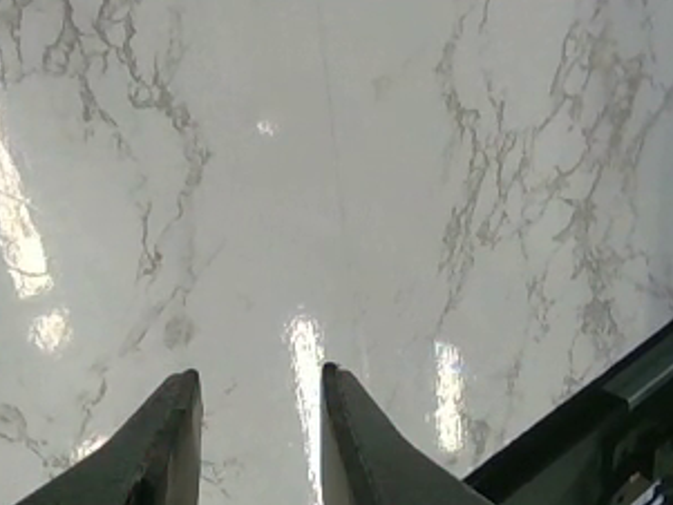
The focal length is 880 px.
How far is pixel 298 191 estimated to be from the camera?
12.62 inches

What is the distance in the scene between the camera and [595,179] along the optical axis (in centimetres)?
44.8

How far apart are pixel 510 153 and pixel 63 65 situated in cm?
21.5

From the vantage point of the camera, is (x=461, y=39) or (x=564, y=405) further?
(x=564, y=405)

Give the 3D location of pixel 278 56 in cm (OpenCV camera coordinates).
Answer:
(-2.0, -6.5, 29.5)

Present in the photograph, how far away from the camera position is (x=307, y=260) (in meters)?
0.334

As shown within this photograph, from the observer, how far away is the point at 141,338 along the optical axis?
29.5 cm

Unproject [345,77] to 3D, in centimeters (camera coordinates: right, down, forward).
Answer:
(0.3, -6.3, 31.8)

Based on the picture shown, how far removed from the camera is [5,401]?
10.52 inches

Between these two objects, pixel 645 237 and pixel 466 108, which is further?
pixel 645 237

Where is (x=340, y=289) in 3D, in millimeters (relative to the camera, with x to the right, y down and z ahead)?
(1, 15, 352)

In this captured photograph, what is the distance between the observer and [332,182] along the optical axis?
0.330 m

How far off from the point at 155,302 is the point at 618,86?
260mm

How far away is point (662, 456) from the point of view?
600 millimetres

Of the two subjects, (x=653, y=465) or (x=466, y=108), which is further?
(x=653, y=465)

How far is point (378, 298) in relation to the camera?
1.213 ft

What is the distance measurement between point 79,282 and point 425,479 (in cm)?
19.7

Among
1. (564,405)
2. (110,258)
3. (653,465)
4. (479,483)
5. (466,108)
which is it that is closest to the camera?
(110,258)

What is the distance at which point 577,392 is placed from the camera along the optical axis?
51.9 centimetres

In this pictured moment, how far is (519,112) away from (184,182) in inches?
6.71

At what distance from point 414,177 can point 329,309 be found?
6.4 centimetres

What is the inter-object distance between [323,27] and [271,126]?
0.125ft

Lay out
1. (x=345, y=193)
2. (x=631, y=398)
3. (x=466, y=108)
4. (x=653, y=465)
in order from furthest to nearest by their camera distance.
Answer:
(x=653, y=465), (x=631, y=398), (x=466, y=108), (x=345, y=193)
